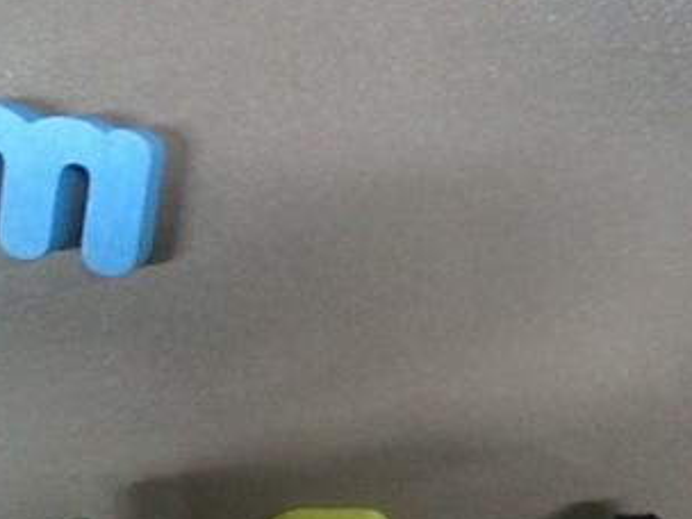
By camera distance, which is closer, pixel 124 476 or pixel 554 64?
pixel 554 64

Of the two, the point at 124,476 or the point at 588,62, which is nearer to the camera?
the point at 588,62

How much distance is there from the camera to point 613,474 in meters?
0.15

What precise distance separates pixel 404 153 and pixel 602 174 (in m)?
0.03

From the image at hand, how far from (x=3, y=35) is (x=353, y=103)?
0.194 ft

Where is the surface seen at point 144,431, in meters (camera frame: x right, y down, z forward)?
(-0.035, 0.030, 0.159)

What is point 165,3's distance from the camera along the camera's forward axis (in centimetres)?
14.4

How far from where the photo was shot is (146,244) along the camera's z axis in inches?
5.81

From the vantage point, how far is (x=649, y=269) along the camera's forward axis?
14.4 centimetres

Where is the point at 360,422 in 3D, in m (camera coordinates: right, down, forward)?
(0.003, 0.028, 0.155)

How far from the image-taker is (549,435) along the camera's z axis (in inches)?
5.96

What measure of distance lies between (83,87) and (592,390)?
100 millimetres

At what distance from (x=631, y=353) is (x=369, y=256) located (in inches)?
1.86

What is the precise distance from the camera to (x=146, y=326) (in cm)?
15.5

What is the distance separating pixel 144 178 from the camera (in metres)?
0.14

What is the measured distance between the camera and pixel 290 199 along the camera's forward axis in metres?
0.15

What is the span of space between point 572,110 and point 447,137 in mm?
21

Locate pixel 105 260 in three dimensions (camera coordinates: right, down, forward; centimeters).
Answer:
(-3.8, 0.0, 14.6)

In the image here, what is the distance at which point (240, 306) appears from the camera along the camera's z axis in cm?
15.3

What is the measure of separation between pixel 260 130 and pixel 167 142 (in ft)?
0.05
